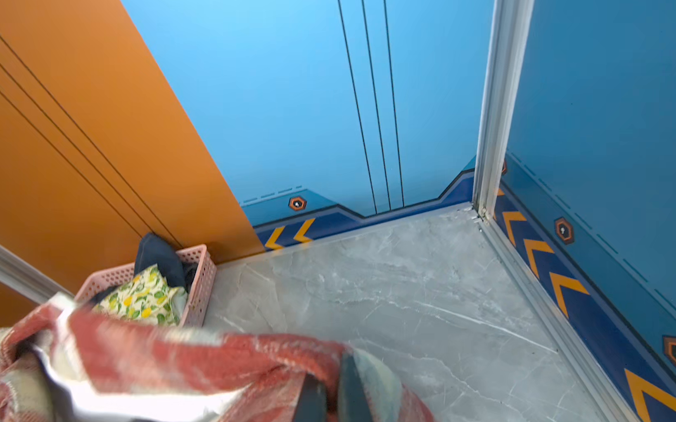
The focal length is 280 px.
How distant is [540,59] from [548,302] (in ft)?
1.36

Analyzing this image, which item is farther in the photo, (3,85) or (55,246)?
(55,246)

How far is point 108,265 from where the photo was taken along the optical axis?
75.3 cm

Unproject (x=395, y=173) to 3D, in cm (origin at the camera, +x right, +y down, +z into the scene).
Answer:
(13.5, -8.5, 66.7)

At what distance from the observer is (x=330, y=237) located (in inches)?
29.00

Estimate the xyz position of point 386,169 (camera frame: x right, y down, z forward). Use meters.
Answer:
(0.113, -0.092, 0.655)

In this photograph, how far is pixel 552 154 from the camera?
1.540 feet

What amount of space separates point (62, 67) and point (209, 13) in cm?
27.1

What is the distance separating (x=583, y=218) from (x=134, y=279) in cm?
89.3

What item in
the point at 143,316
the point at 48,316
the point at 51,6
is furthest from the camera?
the point at 143,316

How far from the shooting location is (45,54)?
0.44 meters

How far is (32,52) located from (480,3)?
0.74 metres

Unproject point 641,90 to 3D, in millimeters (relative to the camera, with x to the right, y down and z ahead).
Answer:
(338, -126, 317)

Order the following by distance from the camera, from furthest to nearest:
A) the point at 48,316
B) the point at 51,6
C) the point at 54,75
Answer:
the point at 54,75 → the point at 51,6 → the point at 48,316

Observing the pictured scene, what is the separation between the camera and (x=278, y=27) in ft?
1.50

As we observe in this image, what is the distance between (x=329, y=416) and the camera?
0.249 ft

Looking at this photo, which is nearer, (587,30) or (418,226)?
(587,30)

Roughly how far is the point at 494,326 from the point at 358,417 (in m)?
0.53

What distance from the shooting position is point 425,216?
2.340 feet

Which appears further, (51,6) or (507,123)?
(507,123)

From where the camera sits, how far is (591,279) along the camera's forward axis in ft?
1.47

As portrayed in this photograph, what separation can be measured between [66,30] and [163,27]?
148mm

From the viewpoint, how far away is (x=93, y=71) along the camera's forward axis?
1.529 ft
